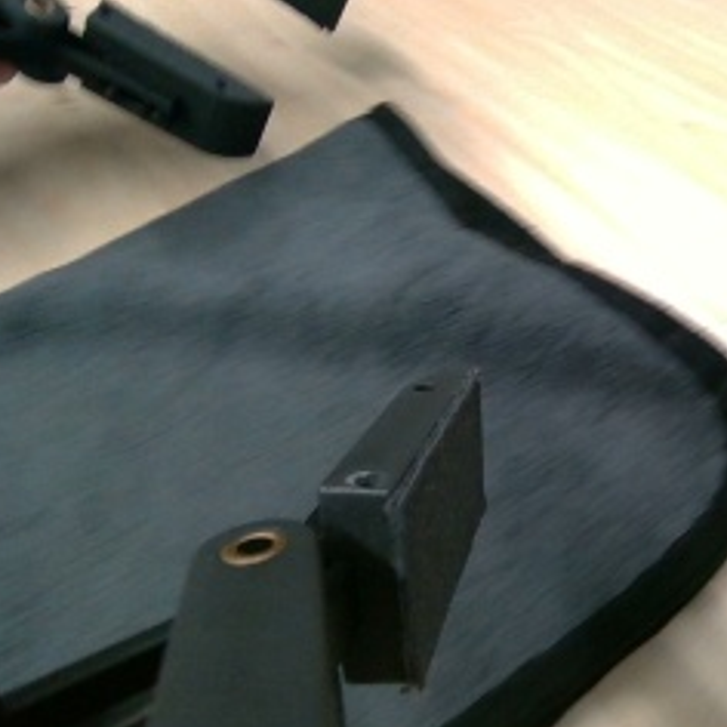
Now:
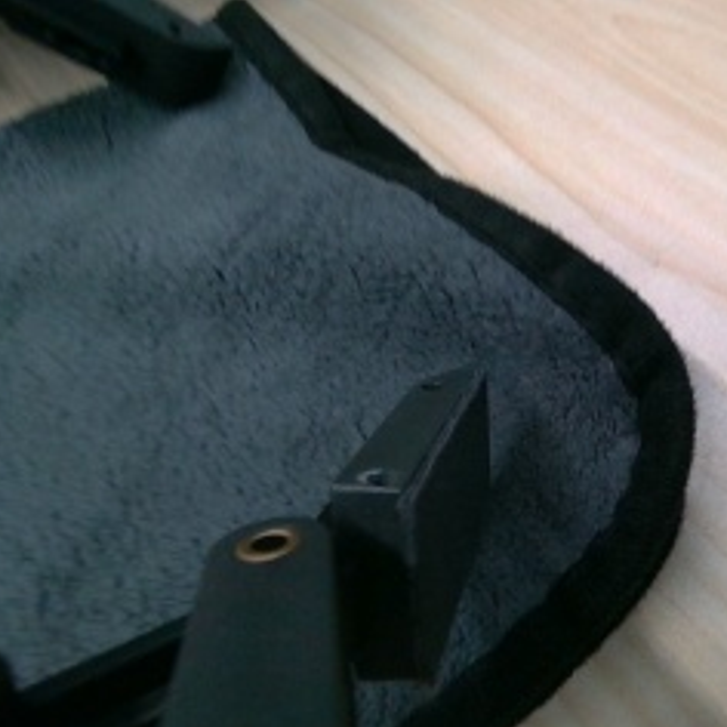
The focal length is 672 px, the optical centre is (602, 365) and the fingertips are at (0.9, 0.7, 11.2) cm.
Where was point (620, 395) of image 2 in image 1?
[718, 422]
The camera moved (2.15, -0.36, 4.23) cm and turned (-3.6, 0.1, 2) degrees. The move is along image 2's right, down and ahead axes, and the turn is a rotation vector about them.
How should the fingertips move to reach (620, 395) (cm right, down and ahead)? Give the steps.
Same point in image 1: (718, 422)
Lens distortion: small
Corrected for the turn = (718, 422) rotated by (3.6, -0.1, -2) degrees = (718, 376)
Disparity in x = 718 - 620 = 98 px
Pixels from centre = 718 - 602 = 116 px
Depth = (focal length * move right - pixels from centre * move ahead) / disparity = (672 * 2.15 - 116 * 4.23) / 98 = (1444.8 - 490.68) / 98 = 954.12 / 98 = 9.7 cm
Right of the camera = (x - centre x) * depth / focal length = (620 - 602) * 9.7 / 672 = 0.3 cm
Down from the camera = (y - centre y) * depth / focal length = (395 - 365) * 9.7 / 672 = 0.4 cm
From the fingertips = (right, down, depth) - fingertips = (0.3, 0.4, 9.7) - (0.9, 0.7, 11.2) = (-0.6, -0.3, -1.5) cm
Between the fingers? yes
